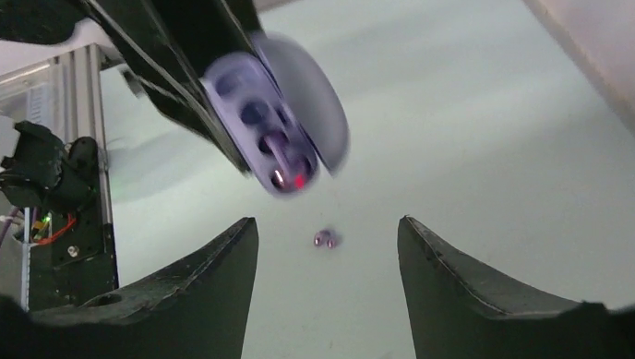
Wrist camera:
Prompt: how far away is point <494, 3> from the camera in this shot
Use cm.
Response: 63.0 centimetres

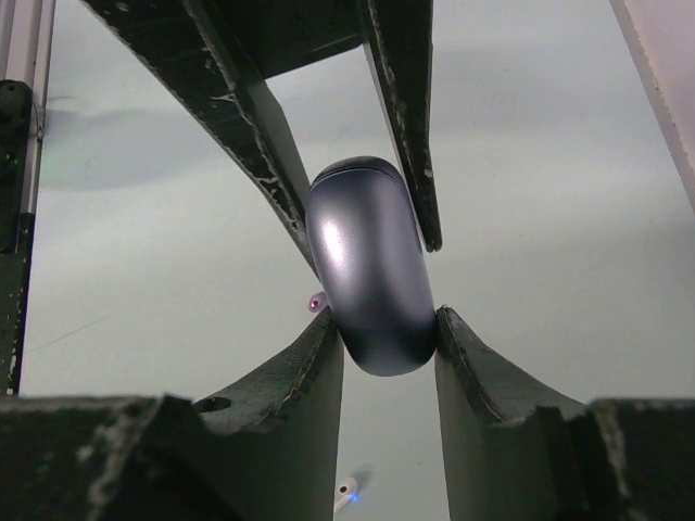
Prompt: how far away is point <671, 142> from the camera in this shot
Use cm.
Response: 52.9 centimetres

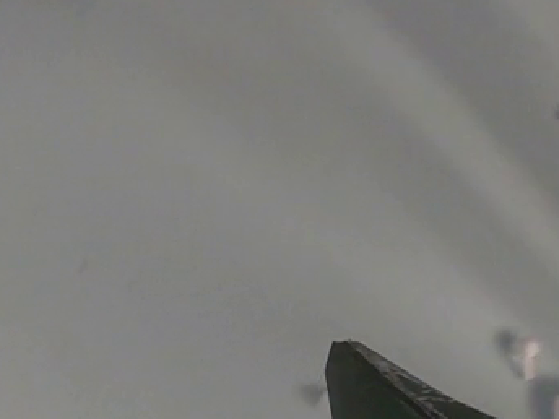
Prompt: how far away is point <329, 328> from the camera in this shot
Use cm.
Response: 50.2 centimetres

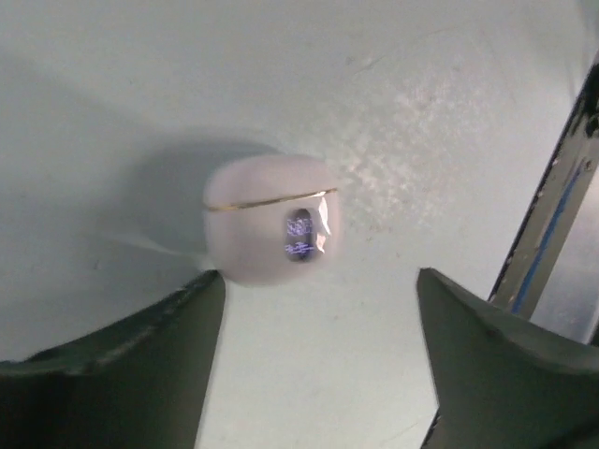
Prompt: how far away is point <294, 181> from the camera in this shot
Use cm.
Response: 13.2 centimetres

